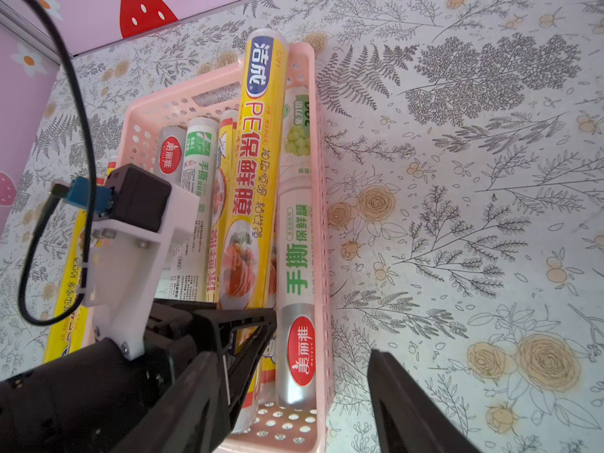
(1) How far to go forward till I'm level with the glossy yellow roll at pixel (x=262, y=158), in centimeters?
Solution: 16.0 cm
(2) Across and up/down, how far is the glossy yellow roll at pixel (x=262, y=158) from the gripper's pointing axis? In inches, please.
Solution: 1.0 in left and 1.4 in up
